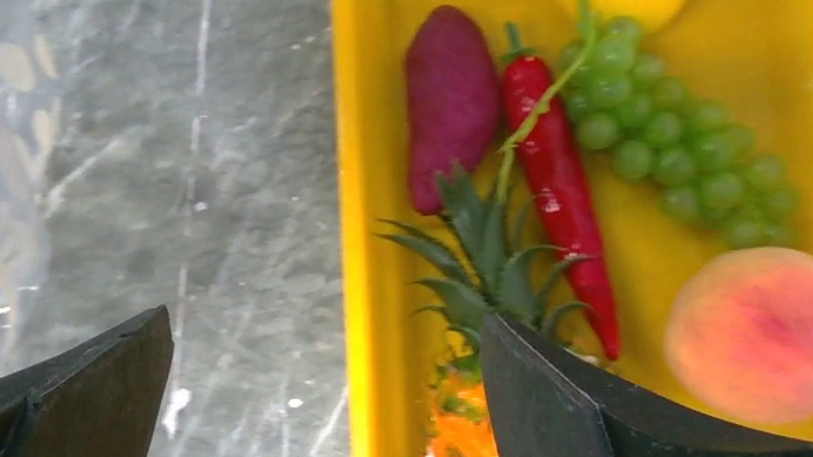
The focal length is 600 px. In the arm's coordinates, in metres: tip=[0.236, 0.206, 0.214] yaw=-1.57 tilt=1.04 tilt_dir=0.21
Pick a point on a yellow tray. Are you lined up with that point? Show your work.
Yellow tray: pixel (786, 44)
Where the gripper would land if lowered straight down: (453, 327)
Gap right in the picture: about 0.171 m
Gap up in the picture: about 0.143 m
Picture right, in the arm's axes = (cos(yaw), sin(yaw)) = (cos(-1.57), sin(-1.57)) = (0.001, -1.000)
Picture up, in the arm's axes = (-sin(yaw), cos(yaw)) = (1.000, 0.001)
Move = gap right * picture right + gap up * picture up = 0.171 * (0.001, -1.000) + 0.143 * (1.000, 0.001) = (0.143, -0.171) m
Target = tip + move = (0.236, 0.206) + (0.143, -0.171) = (0.379, 0.035) m
Length of the move = sqrt(0.143^2 + (-0.171)^2) = 0.223 m
Lined up (within 0.02 m)? 0.223 >= 0.02, so no
